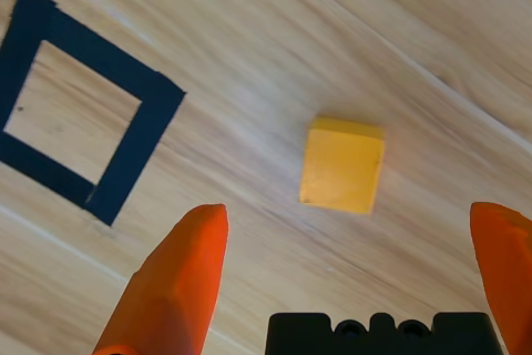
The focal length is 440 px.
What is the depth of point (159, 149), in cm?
25.9
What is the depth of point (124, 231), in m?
0.277
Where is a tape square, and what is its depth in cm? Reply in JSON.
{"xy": [103, 46], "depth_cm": 24.2}
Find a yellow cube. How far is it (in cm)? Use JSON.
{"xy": [343, 164], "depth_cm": 21.7}
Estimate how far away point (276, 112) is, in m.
0.250
